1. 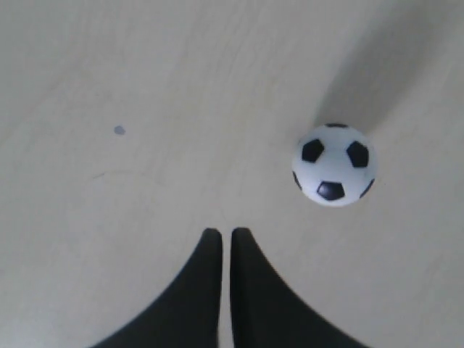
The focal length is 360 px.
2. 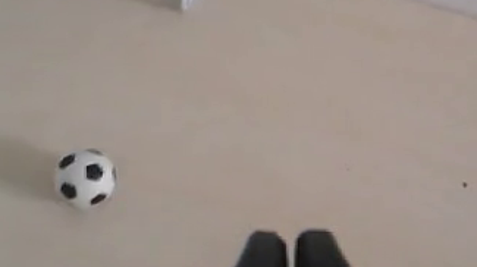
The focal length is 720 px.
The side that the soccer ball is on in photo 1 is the right.
